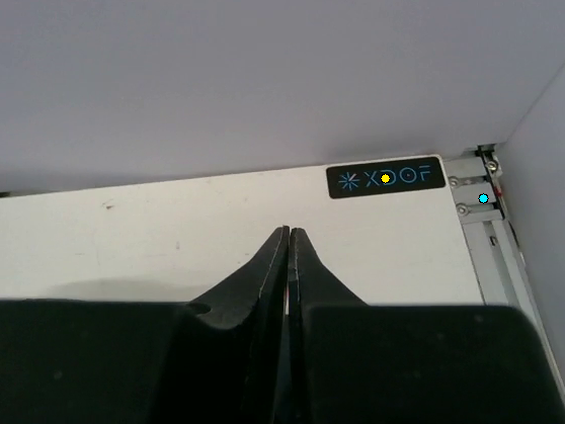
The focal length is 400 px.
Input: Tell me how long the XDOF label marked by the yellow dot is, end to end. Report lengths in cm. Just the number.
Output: 11.1
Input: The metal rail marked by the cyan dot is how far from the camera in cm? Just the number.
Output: 38.0
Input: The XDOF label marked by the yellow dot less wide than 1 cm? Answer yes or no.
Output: No.
